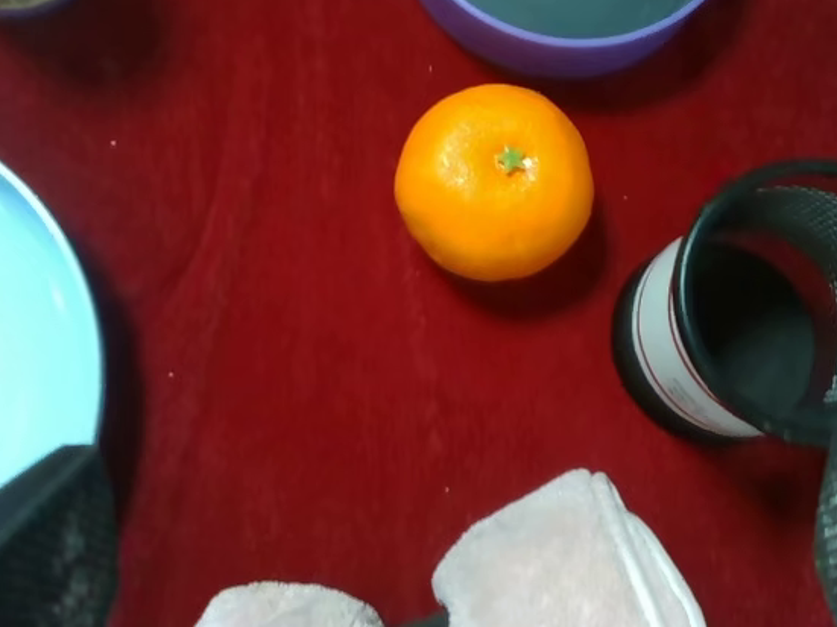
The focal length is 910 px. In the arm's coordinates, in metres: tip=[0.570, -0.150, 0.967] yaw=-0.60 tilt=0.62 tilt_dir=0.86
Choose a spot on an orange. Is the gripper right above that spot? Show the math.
Orange: at (492, 185)
Spot straight below the gripper: (401, 488)
Error right in the picture: about 0.031 m
Error up in the picture: about 0.106 m
Picture right, in the arm's axes = (cos(yaw), sin(yaw)) = (cos(-0.60), sin(-0.60)) = (0.825, -0.565)
Picture up, in the arm's axes = (-sin(yaw), cos(yaw)) = (0.565, 0.825)
Move = error right * picture right + error up * picture up = 0.031 * (0.825, -0.565) + 0.106 * (0.565, 0.825) = (0.085, 0.070) m
Goal = tip + move = (0.570, -0.150) + (0.085, 0.070) = (0.655, -0.080) m
Distance to move = sqrt(0.085^2 + 0.070^2) = 0.110 m
Lined up (within 0.02 m)? 0.110 >= 0.02, so no
